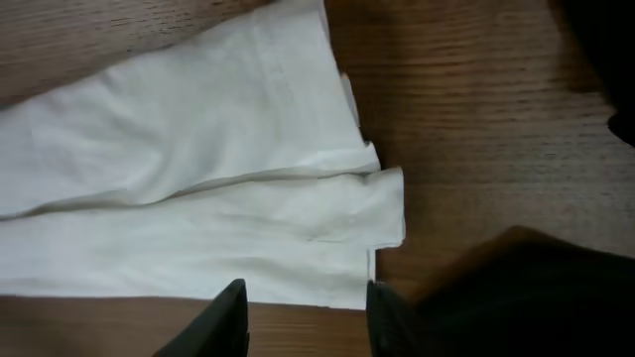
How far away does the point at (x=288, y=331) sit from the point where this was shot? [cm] The depth is 23.8 centimetres.
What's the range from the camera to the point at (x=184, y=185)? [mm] I'd estimate 177 millimetres.
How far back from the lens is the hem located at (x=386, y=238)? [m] I'd estimate 0.166 metres.
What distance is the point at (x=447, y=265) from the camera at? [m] The camera is 0.179 metres from the point at (x=447, y=265).
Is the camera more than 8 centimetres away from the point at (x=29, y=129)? yep
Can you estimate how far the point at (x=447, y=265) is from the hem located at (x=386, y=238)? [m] Roughly 0.043 metres.
